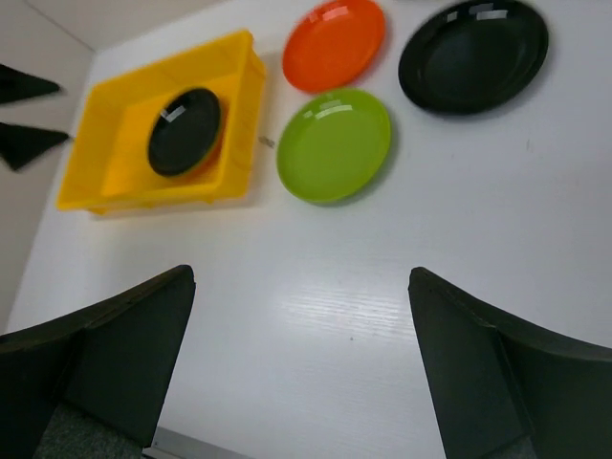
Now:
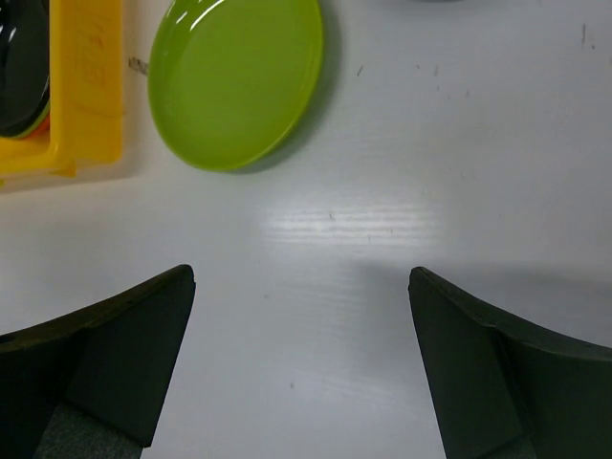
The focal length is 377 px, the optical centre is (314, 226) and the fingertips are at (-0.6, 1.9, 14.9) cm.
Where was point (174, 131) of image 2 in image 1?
[289, 180]
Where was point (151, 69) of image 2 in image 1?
[281, 142]
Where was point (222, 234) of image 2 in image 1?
[310, 245]
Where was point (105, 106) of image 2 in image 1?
[243, 163]
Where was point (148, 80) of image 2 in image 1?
[277, 149]
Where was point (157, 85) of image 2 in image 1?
[283, 151]
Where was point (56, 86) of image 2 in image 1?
[226, 147]
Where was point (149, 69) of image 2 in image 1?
[279, 142]
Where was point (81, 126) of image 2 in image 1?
[232, 172]
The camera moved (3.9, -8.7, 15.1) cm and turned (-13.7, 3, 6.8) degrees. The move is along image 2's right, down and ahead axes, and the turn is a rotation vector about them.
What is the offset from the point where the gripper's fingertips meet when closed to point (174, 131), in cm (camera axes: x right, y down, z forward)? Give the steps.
Same point in image 1: (289, 180)
Lens distortion: small
Without the rotation = (289, 180) rotated by (13.7, -3, -6.8) degrees = (256, 88)
Shift in x = 256 - 174 = 82 px
Pixels from centre = 256 - 314 = -58 px
Depth = (focal length · move right - pixels from centre · move ahead) / shift = (377 · 3.9 - (-58) · 15.1) / 82 = (1470.3 - (-875.8)) / 82 = 2346.1 / 82 = 28.6 cm
Right of the camera ≈ -10.8 cm
Down from the camera ≈ -7.3 cm
Offset = (right, down, depth) - fingertips = (-10.8, -7.3, 28.6) - (-0.6, 1.9, 14.9) = (-10.2, -9.2, 13.7) cm
Between the fingers? no
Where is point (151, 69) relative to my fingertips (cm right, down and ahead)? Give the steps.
Same point in image 1: (281, 142)
Lens distortion: small
Without the rotation = (281, 142) rotated by (13.7, -3, -6.8) degrees = (241, 46)
Shift in x = 241 - 151 = 90 px
Pixels from centre = 241 - 314 = -73 px
Depth = (focal length · move right - pixels from centre · move ahead) / shift = (377 · 3.9 - (-73) · 15.1) / 90 = (1470.3 - (-1102.3)) / 90 = 2572.6 / 90 = 28.6 cm
Right of the camera ≈ -12.5 cm
Down from the camera ≈ -12.1 cm
Offset = (right, down, depth) - fingertips = (-12.5, -12.1, 28.6) - (-0.6, 1.9, 14.9) = (-11.9, -14.0, 13.7) cm
Between the fingers? no
